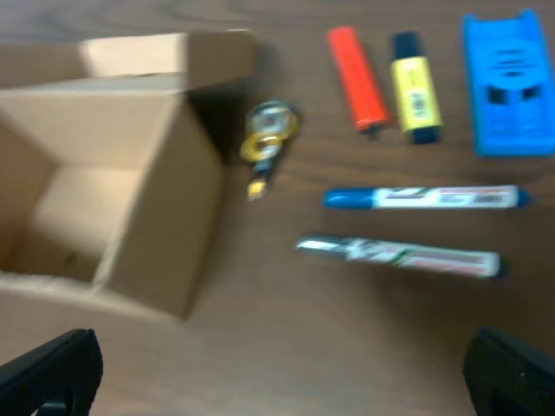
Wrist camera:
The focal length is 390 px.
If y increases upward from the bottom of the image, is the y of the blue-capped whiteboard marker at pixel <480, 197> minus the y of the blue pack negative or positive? negative
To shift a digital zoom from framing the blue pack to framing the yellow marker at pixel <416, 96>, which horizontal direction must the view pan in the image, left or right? left
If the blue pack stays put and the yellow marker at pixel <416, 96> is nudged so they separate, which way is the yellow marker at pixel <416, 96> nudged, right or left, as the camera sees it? left
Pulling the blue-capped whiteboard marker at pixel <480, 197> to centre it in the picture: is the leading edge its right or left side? left
